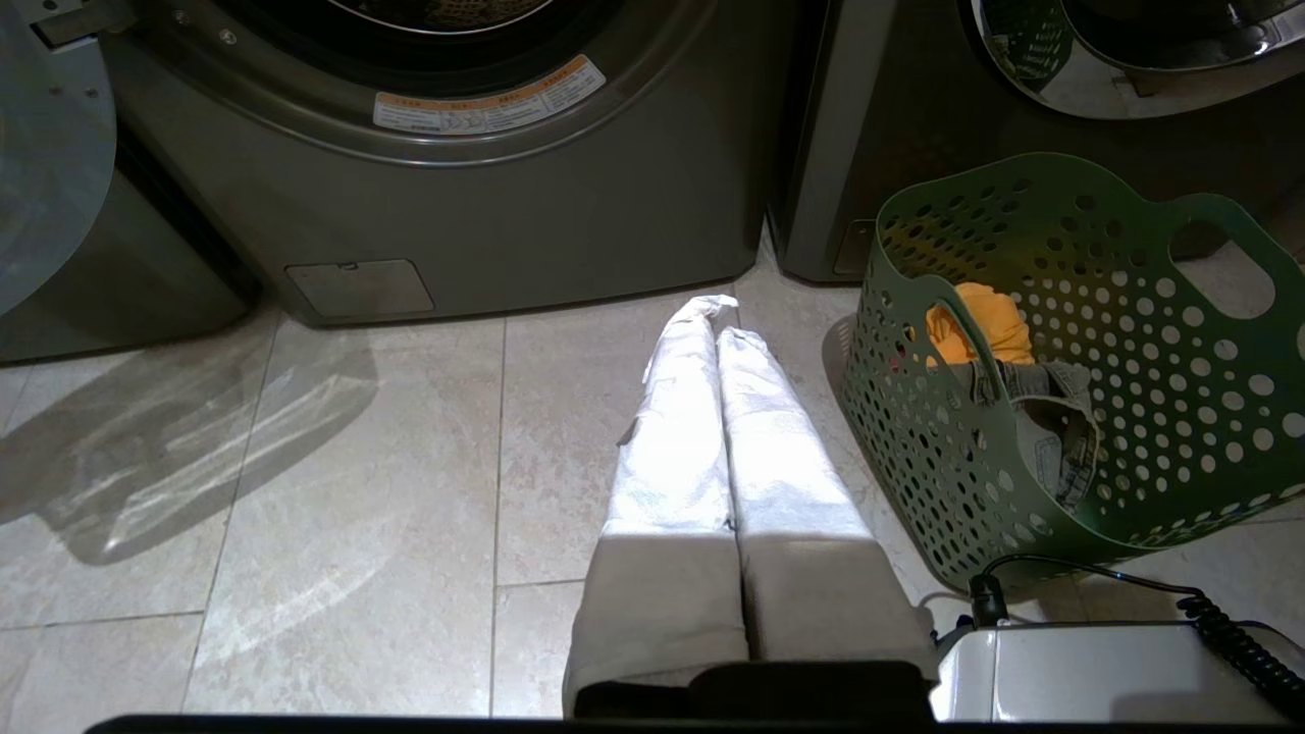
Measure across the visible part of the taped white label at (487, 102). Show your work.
True size ~ 24.3 cm
Edge pixels: (375, 124), (605, 80)
Size in the image = sqrt((605 - 375)**2 + (124 - 80)**2) = 234 px
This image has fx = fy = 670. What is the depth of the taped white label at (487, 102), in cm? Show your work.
Depth = focal length * true size / size in the image = 670 * 24.3 / 234 = 69.6 cm
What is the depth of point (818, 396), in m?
0.890
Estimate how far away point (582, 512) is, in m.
0.817
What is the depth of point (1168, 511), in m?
0.668
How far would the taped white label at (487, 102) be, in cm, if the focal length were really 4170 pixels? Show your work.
Depth = focal length * true size / size in the image = 4170 * 24.3 / 234 = 433.0 cm
